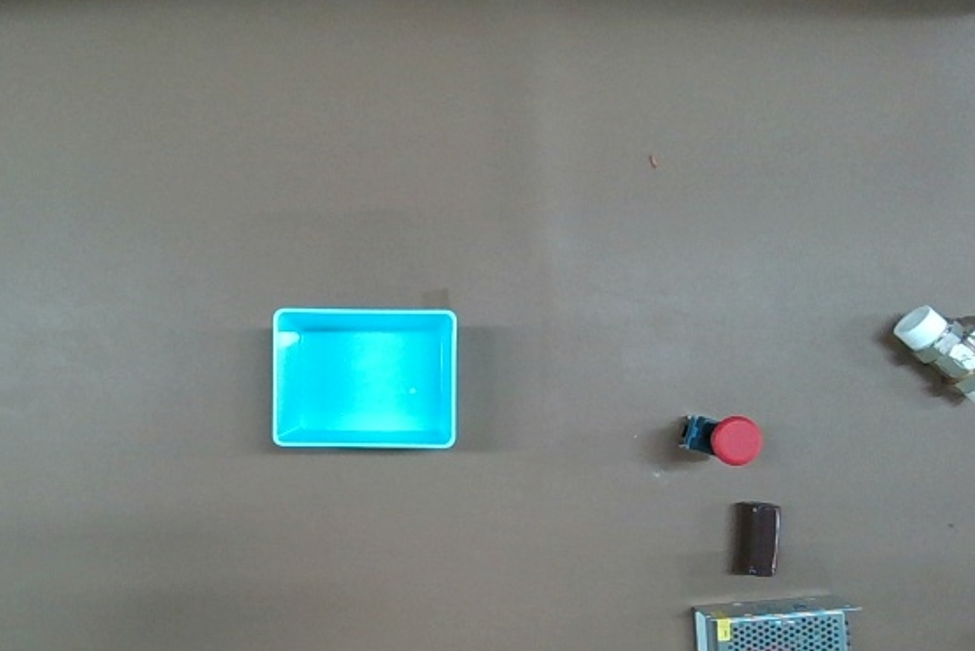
For a two-finger grasp, how wide is the red button?
(A) 0.9 inches (B) 1.6 inches
(B)
What's the camera's distance to the red button?
(A) 35.0 inches (B) 12.8 inches (C) 57.9 inches (D) 21.2 inches
(D)
